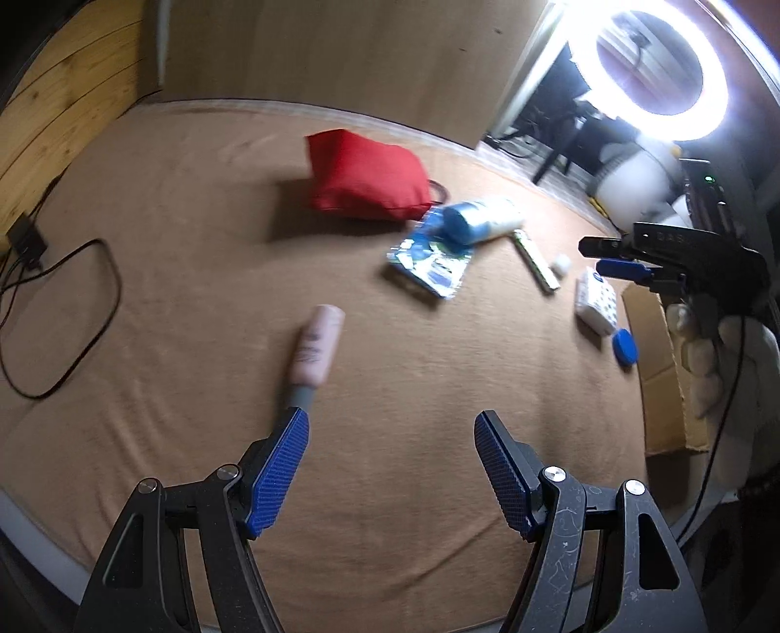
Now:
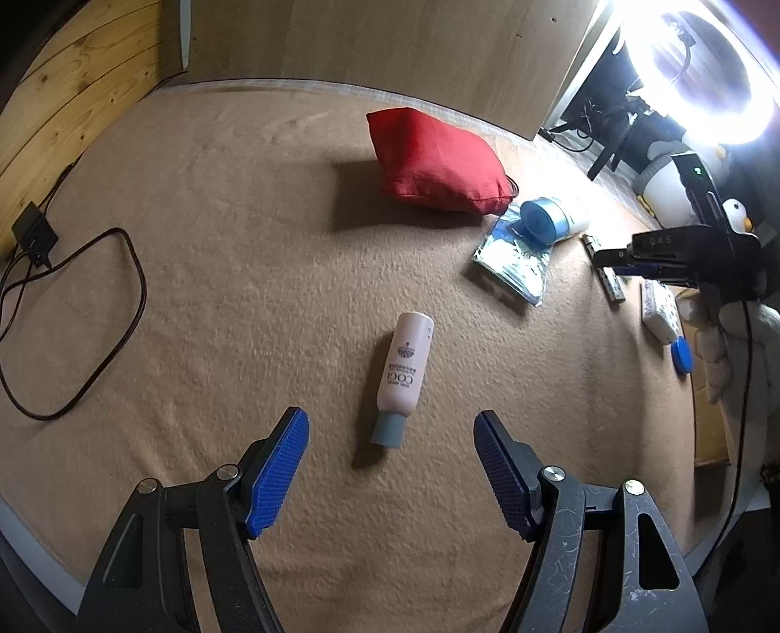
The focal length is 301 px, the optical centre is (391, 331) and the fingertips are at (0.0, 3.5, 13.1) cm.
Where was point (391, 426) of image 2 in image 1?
[300, 397]
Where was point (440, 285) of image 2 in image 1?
[355, 283]
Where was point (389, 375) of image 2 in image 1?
[298, 354]
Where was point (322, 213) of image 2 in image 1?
[262, 225]
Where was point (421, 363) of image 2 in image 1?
[328, 346]
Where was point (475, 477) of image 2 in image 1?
[380, 448]
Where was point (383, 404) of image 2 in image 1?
[293, 379]
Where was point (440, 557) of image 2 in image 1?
[350, 518]
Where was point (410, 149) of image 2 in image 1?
[334, 169]
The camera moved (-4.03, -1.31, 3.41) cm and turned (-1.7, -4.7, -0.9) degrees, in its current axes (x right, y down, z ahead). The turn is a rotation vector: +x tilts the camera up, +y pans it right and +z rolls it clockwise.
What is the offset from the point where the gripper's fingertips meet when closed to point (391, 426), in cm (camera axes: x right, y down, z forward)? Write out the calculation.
Match in image 1: (300, 397)
Lens distortion: too large to triangulate
Estimated depth ≈ 14.0 cm
Right of the camera ≈ 0.0 cm
Down from the camera ≈ 4.6 cm
From the fingertips = (right, down, depth) - fingertips = (0.0, 4.6, 14.0) - (0.0, 3.5, 13.1) = (0.0, 1.1, 0.9) cm
Between the fingers? maybe
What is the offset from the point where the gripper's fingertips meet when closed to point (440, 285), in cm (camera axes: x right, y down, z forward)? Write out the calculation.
Match in image 1: (355, 283)
Lens distortion: small
Without the rotation = (355, 283) rotated by (1.7, 4.7, 0.9) degrees = (381, 274)
Disparity in x = 381 - 440 = -59 px
Pixels from centre = 381 - 391 = -10 px
Depth = (focal length · move right - pixels from centre · move ahead) / disparity = (301 · (-4.03) - (-10) · 3.41) / (-59) = (-1213.03 - (-34.1)) / (-59) = -1178.93 / (-59) = 20.0 cm
Right of the camera ≈ 3.3 cm
Down from the camera ≈ -3.2 cm
From the fingertips = (right, down, depth) - fingertips = (3.3, -3.2, 20.0) - (0.0, 3.5, 13.1) = (3.3, -6.7, 6.9) cm
Between the fingers? no
